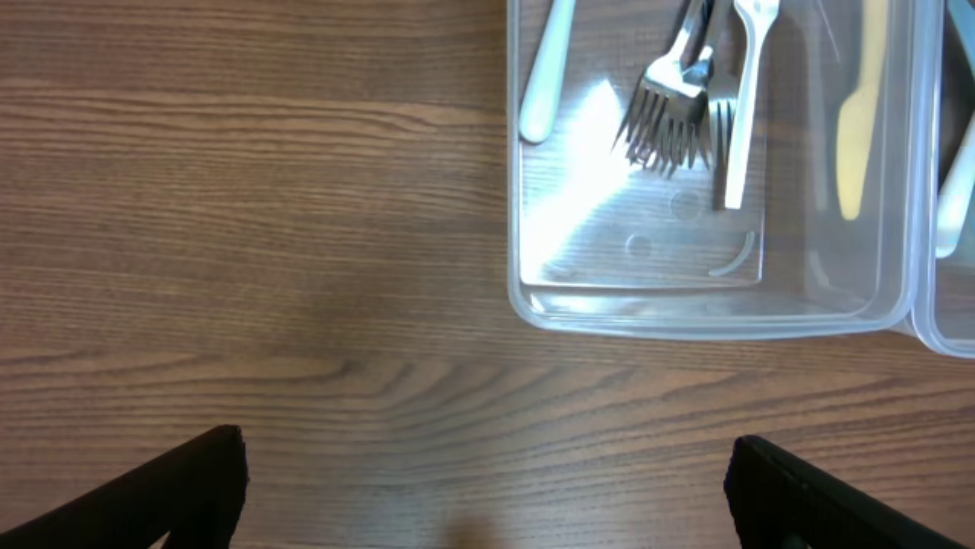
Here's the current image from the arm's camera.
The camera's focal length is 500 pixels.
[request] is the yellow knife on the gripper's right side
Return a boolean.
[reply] true
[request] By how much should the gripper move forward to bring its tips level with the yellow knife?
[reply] 25.9 centimetres
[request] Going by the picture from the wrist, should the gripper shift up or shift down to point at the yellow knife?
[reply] up
